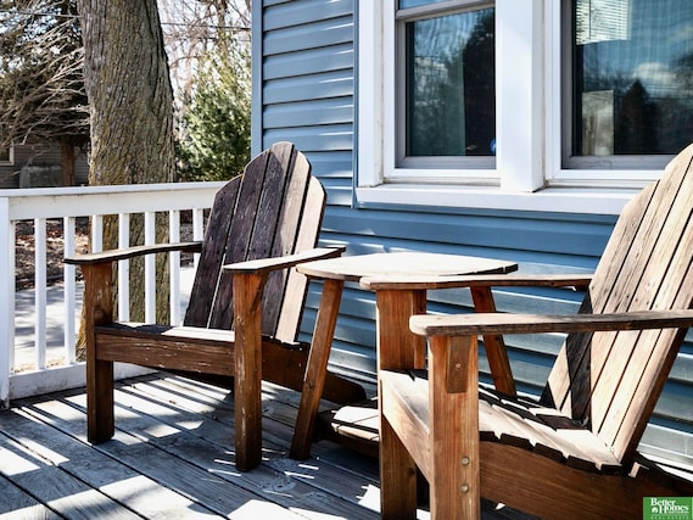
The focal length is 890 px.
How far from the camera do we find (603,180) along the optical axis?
3.02 metres

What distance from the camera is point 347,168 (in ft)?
13.1

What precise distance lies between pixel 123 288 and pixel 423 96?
62.4 inches

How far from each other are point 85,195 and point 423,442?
7.85ft

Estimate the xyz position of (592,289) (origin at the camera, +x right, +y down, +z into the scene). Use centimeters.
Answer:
(67, 8, 243)

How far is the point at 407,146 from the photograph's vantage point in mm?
3818

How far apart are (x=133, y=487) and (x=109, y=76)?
3.44m

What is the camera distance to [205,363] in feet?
9.36

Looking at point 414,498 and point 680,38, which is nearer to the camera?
point 414,498

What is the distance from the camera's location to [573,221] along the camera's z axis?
10.1 feet

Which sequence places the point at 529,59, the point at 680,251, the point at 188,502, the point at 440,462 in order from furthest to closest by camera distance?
the point at 529,59 > the point at 188,502 > the point at 680,251 > the point at 440,462

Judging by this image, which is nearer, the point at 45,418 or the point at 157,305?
the point at 45,418

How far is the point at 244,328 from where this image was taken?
2721 millimetres

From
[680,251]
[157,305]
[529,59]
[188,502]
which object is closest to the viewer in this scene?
[680,251]

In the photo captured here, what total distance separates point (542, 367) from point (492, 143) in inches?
35.0

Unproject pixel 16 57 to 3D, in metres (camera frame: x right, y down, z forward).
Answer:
(-5.61, -3.43, 15.04)

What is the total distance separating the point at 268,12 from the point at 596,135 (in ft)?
6.32

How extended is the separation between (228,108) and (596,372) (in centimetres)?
1243

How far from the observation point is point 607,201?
294 centimetres

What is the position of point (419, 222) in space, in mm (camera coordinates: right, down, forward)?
(303, -156, 3678)

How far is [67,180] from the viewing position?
60.2 ft

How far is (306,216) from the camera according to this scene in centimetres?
325

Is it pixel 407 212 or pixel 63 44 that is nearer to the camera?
pixel 407 212
